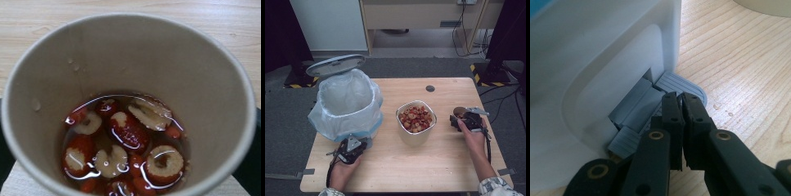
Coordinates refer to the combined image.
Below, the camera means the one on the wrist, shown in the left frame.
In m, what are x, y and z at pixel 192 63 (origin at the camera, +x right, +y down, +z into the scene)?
(0.024, -0.013, 0.094)

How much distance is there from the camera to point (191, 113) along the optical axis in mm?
101

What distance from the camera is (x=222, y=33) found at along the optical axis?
0.216 meters

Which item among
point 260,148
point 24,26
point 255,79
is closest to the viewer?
point 260,148

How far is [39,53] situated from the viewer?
8.1cm

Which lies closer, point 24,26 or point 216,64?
point 216,64

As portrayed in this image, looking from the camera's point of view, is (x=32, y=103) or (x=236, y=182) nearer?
(x=32, y=103)

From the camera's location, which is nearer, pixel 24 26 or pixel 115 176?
pixel 115 176

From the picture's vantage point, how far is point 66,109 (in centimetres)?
10.7

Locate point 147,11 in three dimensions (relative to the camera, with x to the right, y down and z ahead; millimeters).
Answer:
(17, -88, 233)

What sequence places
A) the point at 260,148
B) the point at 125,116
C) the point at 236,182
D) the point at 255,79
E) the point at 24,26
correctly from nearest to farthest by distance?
1. the point at 260,148
2. the point at 125,116
3. the point at 236,182
4. the point at 255,79
5. the point at 24,26

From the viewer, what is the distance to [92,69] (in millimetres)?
105

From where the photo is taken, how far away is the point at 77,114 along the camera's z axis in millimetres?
113

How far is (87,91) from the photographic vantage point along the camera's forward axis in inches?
4.51

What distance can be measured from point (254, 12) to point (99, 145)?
0.213 meters

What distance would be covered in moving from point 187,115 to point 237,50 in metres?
0.129

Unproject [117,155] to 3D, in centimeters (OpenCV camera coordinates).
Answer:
(-0.6, 2.4, 9.9)

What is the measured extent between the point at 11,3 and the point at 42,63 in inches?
8.14

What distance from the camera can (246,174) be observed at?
82mm

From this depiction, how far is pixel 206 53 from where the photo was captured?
0.088m

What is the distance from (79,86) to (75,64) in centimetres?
1.5

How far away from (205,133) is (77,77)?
0.190 ft
